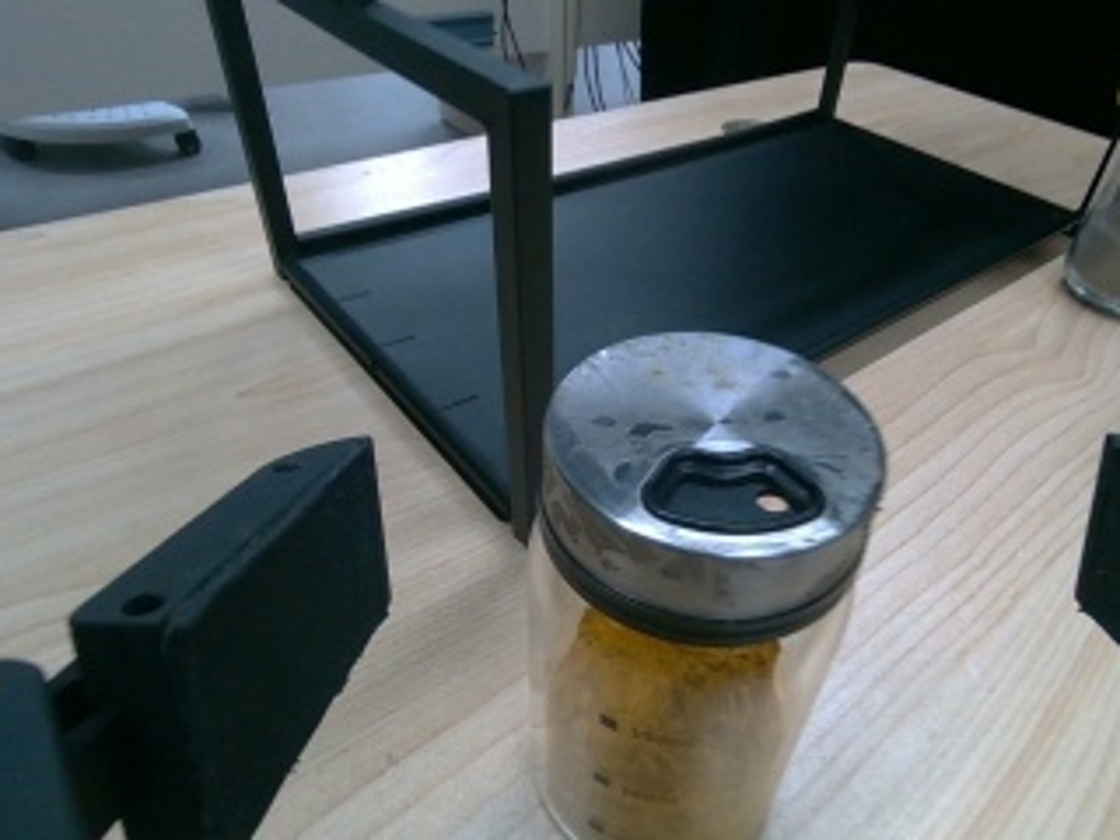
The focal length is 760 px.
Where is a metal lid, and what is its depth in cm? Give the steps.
Position in the image: (712, 446)
Edge pixels: (548, 467), (874, 508)
Apparent size = sqrt((874 - 548)^2 + (508 - 467)^2) = 329 px
True size ≈ 4.9 cm
Distance from the camera = focal length * true size / apparent size = 760 * 4.9 / 329 = 11.3 cm
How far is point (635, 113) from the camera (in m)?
0.544
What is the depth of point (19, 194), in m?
1.701
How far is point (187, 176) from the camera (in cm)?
184.4
